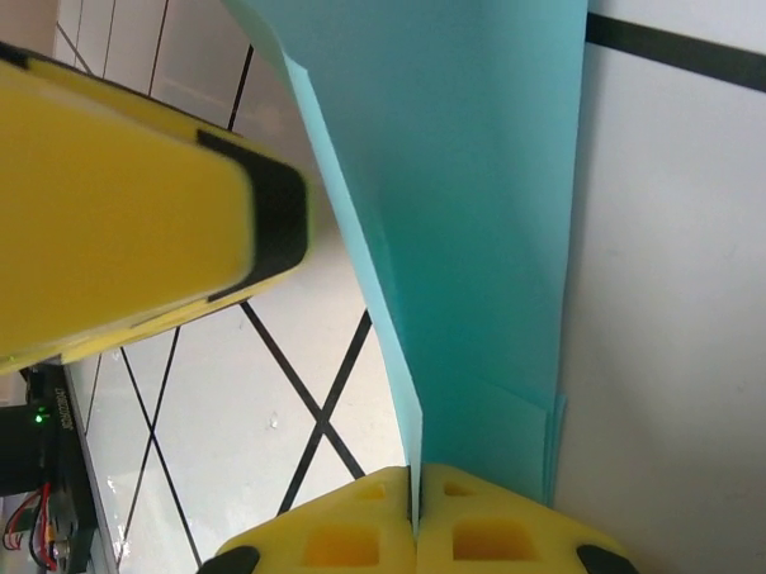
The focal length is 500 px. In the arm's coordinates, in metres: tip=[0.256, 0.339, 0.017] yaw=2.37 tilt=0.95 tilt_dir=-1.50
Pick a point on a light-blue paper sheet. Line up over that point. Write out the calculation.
Light-blue paper sheet: pixel (438, 107)
Going straight down, the gripper lands at: (442, 487)
Gap right in the picture: about 0.015 m
Gap up in the picture: about 0.068 m
Picture right, in the arm's axes = (cos(yaw), sin(yaw)) = (cos(2.37), sin(2.37)) = (-0.717, 0.697)
Picture up, in the arm's axes = (-sin(yaw), cos(yaw)) = (-0.697, -0.717)
Move = gap right * picture right + gap up * picture up = 0.015 * (-0.717, 0.697) + 0.068 * (-0.697, -0.717) = (-0.058, -0.038) m
Goal = tip + move = (0.256, 0.339) + (-0.058, -0.038) = (0.198, 0.301) m
Distance to move = sqrt((-0.058)^2 + (-0.038)^2) = 0.069 m
Lined up to begin with (within 0.02 m)? 0.069 >= 0.02, so no
